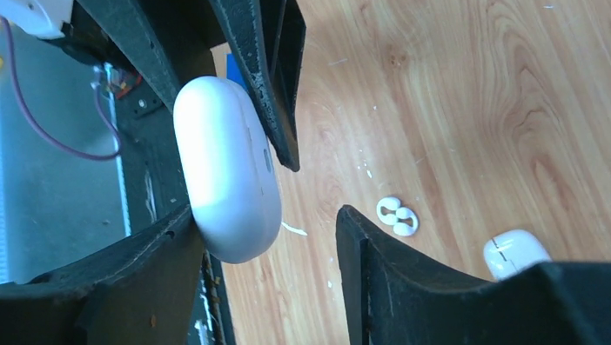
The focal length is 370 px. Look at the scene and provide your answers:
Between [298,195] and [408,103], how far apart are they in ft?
0.508

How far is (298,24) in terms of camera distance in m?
0.178

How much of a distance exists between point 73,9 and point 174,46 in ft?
1.221

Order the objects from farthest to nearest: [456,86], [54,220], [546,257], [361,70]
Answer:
[54,220]
[361,70]
[456,86]
[546,257]

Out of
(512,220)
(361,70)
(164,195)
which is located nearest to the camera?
(512,220)

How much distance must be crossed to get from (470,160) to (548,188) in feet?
0.216

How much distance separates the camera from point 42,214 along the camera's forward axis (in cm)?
64.1

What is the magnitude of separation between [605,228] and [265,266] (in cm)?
32.3

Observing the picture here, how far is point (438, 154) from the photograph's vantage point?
0.371 meters

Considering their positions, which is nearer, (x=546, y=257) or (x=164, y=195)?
(x=546, y=257)

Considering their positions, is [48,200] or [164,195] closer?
[164,195]

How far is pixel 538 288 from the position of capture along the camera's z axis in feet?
0.123

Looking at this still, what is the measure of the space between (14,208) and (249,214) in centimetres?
77.6

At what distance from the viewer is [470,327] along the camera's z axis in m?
0.050

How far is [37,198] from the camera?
650 mm

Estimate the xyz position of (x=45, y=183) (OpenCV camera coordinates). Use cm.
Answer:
(-46.8, 2.1, 64.4)

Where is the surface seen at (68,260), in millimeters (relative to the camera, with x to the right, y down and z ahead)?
(-394, 146, 598)

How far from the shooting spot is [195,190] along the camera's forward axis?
4.95 inches

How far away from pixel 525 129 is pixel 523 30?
9.1 centimetres

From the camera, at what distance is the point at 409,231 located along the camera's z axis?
0.369 metres

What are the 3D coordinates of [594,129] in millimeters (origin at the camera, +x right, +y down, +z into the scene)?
(240, -36, 321)

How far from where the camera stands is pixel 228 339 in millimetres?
475
